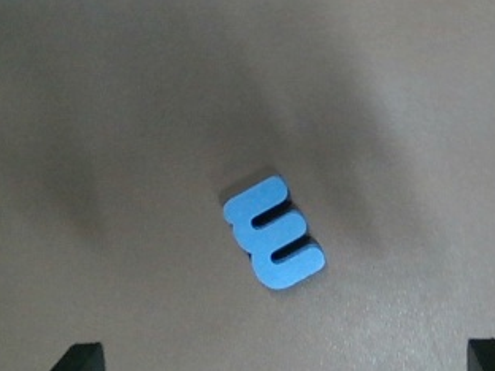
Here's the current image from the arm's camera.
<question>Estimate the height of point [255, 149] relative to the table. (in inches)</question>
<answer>It's 0.0 inches up.</answer>
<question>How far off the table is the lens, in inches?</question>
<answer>It's 8.7 inches up.</answer>
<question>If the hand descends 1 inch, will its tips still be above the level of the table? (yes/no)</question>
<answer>Yes</answer>
